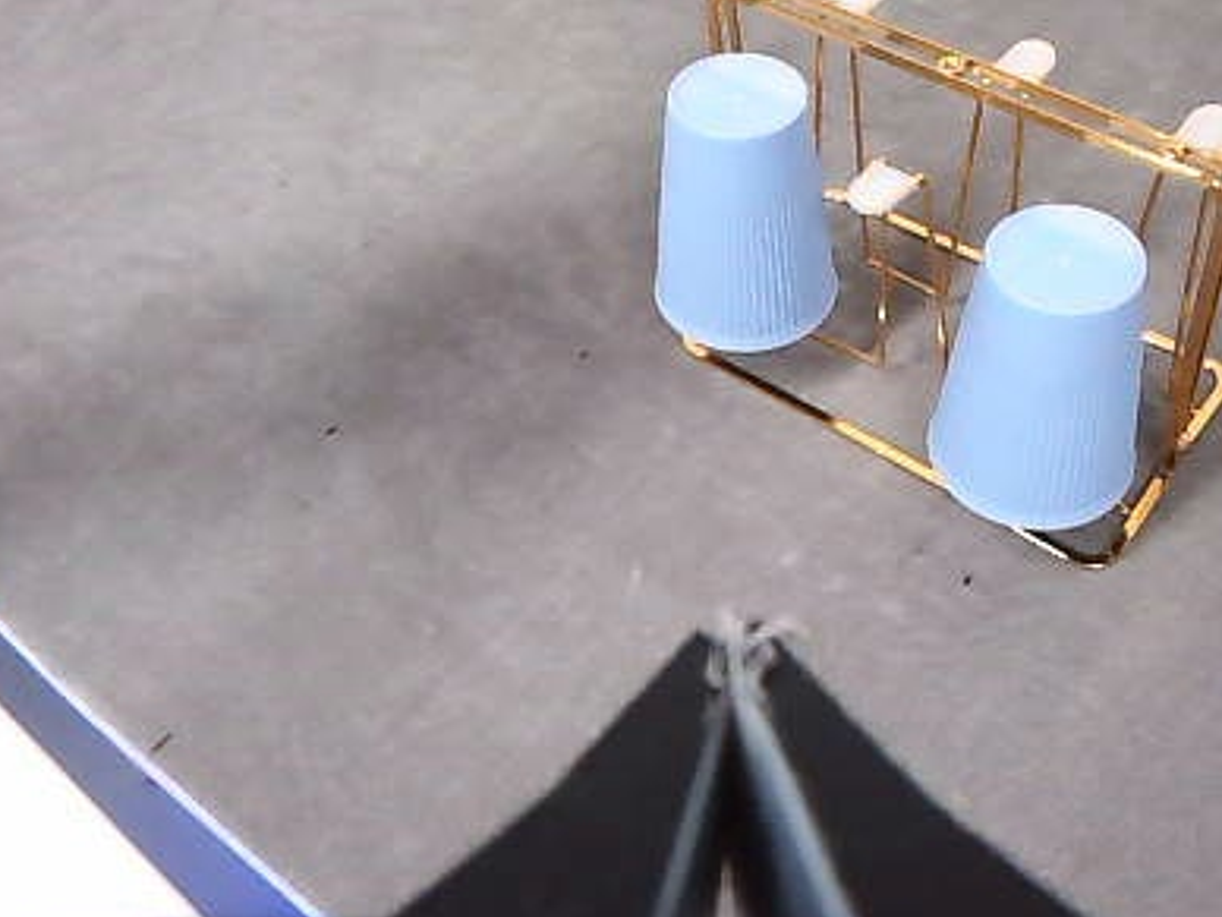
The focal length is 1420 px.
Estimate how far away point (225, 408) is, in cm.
66.1
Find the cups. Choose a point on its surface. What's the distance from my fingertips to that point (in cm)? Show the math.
Where the fingertips would meet: at (757, 730), depth ≈ 12.3 cm
Cups: at (744, 206), depth ≈ 53.3 cm
Forward = object depth - fingertip depth = 53.3 - 12.3 = 41.0 cm
Right of the fingertips ≈ -0.2 cm
Down from the fingertips ≈ -9.8 cm
Straight-line distance = sqrt(forward^2 + right^2 + down^2) = sqrt(41.0^2 + (-0.2)^2 + (-9.8)^2) = 42.2 cm
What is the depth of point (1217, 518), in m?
0.587
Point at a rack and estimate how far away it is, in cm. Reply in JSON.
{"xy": [1210, 266], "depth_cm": 50.4}
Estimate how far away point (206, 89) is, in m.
0.806
